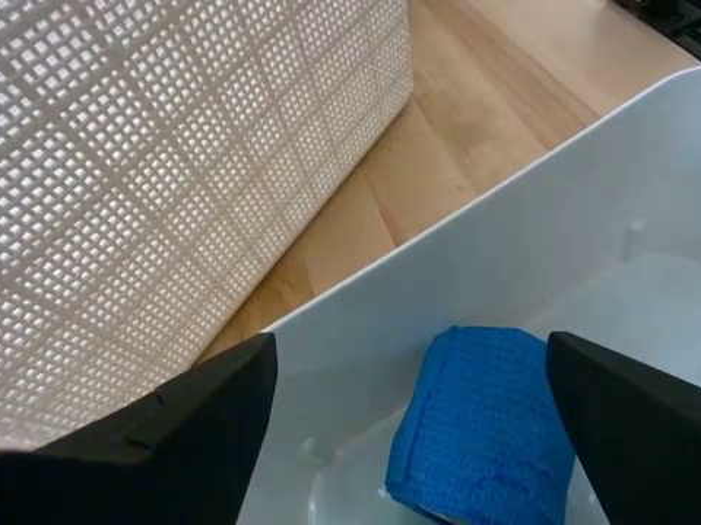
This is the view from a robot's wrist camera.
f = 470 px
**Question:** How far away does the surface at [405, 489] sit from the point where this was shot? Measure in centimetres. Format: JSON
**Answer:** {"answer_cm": 13.1}

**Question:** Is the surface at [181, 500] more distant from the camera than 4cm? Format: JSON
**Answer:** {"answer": true}

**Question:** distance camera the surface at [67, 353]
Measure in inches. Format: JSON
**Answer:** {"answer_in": 6.3}

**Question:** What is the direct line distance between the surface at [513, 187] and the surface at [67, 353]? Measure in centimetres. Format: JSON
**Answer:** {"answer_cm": 15.1}

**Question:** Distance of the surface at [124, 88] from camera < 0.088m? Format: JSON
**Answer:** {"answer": false}

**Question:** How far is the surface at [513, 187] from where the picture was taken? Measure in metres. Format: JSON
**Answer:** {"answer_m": 0.131}

